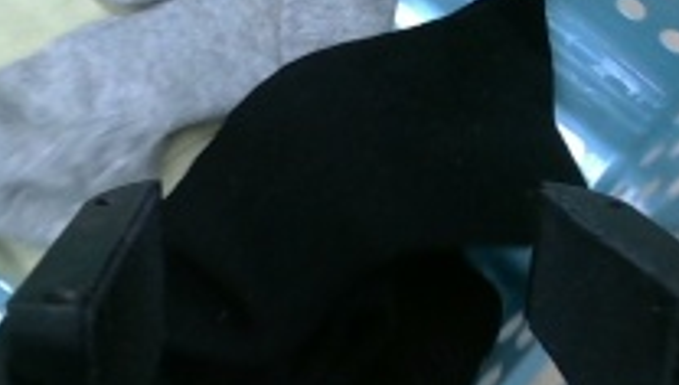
Checking the point at (x=1, y=11) against the crumpled black sock @ (x=363, y=190), the farther from the camera turns out to be the point at (x=1, y=11).
Checking the point at (x=585, y=99) against the point at (x=279, y=233), the farther from the camera turns out to be the point at (x=585, y=99).
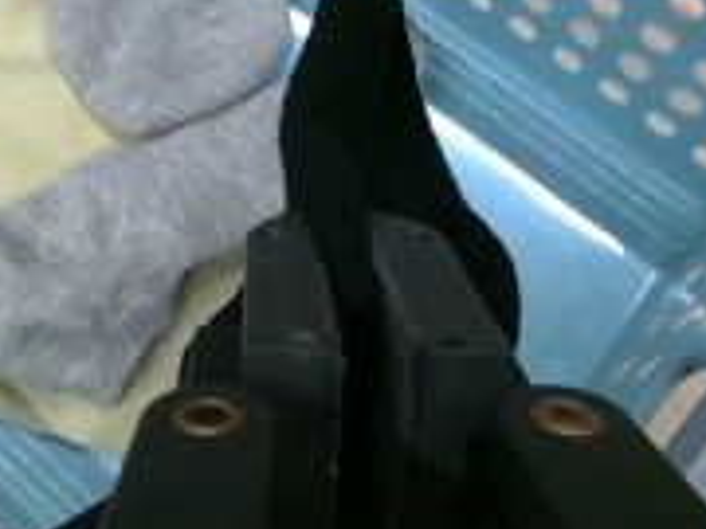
Checking the point at (x=374, y=21) against the point at (x=558, y=146), the farther from the camera turns out to be the point at (x=558, y=146).
Checking the point at (x=151, y=358) against the point at (x=362, y=295), the farther from the camera turns out to be the point at (x=151, y=358).
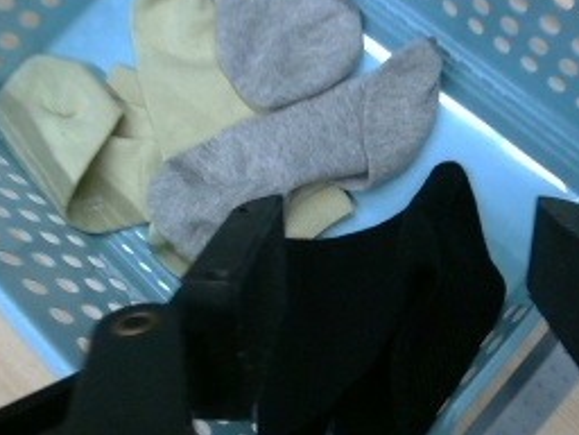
Checking the point at (x=310, y=390) against the point at (x=514, y=73), the farther from the camera turns out to be the point at (x=514, y=73).
Checking the point at (x=234, y=282) against the point at (x=349, y=150), the farther from the camera turns out to be the point at (x=349, y=150).
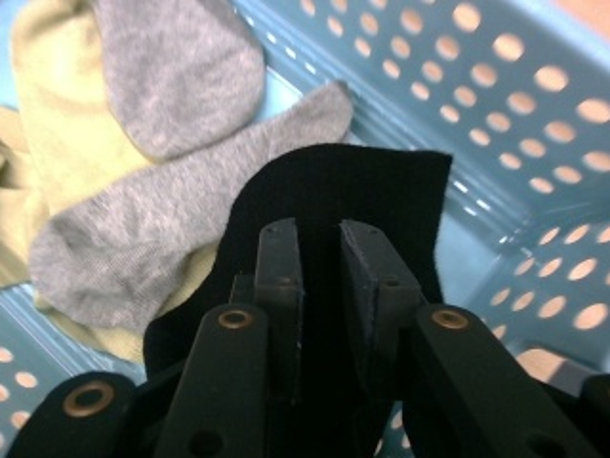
Checking the point at (x=6, y=98) against the black sock @ (x=345, y=191), the farther from the camera turns out to be the point at (x=6, y=98).
